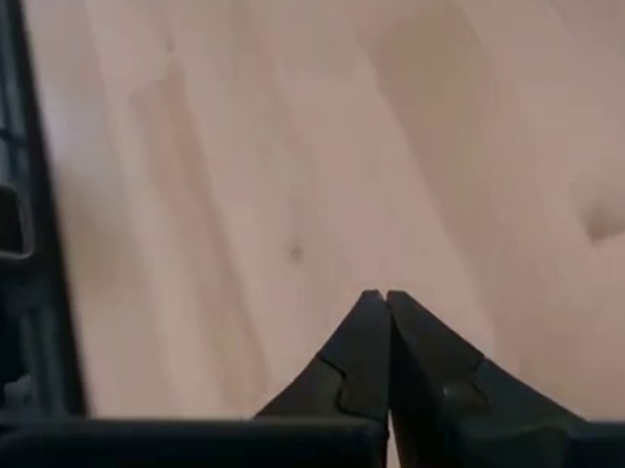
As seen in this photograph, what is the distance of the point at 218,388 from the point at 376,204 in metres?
0.10

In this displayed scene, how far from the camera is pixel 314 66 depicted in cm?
24.5

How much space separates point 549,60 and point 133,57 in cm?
21.5

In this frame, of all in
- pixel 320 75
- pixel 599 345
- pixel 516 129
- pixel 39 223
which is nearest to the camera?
pixel 599 345

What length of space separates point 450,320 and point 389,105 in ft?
0.32

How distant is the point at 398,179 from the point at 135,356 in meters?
0.15

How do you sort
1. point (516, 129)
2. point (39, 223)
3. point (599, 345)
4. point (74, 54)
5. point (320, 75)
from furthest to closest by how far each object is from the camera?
point (74, 54) → point (39, 223) → point (320, 75) → point (516, 129) → point (599, 345)

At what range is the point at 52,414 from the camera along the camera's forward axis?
0.799ft

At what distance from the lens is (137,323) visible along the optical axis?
0.803ft

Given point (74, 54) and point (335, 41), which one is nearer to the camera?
point (335, 41)

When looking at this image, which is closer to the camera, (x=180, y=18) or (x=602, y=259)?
(x=602, y=259)

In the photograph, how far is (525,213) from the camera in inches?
7.70

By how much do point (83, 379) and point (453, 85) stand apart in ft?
0.72

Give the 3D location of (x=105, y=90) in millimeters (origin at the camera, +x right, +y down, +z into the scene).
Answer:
(-114, -80, 289)

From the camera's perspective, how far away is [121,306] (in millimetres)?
250

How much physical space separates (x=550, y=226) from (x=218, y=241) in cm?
14.4

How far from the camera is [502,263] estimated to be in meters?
0.19

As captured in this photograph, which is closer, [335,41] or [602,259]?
[602,259]

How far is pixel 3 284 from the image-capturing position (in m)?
0.26

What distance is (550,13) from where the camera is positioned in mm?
210

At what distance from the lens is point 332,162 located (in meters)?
0.23

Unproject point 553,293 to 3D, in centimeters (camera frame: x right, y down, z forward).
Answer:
(9.0, 2.2, 18.5)

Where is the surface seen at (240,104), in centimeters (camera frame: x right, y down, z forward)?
(-3.5, -6.4, 25.4)
